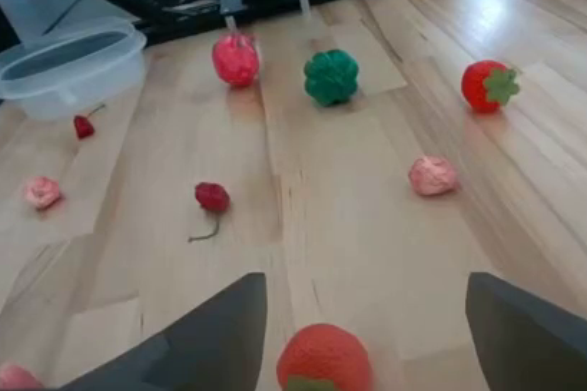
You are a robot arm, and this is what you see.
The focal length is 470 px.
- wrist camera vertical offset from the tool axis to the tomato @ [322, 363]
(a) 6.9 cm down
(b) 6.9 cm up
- a
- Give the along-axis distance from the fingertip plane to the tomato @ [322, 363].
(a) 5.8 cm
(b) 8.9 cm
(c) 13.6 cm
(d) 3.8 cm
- a
